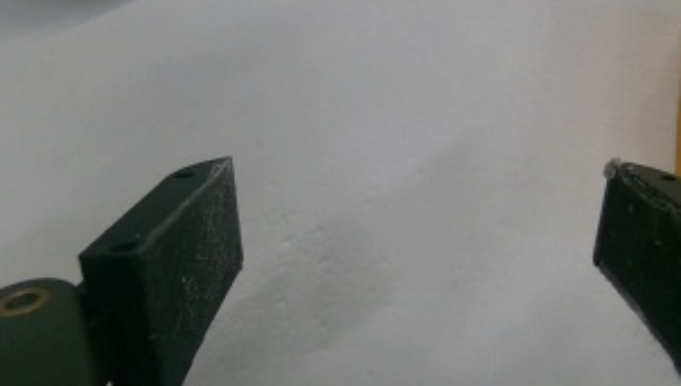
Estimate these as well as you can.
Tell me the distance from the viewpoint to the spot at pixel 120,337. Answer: ~7.5 cm.
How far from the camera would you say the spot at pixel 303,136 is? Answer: ~15.8 cm.
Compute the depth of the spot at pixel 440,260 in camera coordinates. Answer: ~14.5 cm.
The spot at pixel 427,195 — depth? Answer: ~15.3 cm.
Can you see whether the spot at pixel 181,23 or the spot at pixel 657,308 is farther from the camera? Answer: The spot at pixel 181,23.
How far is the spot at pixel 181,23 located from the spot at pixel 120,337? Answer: ~12.8 cm.
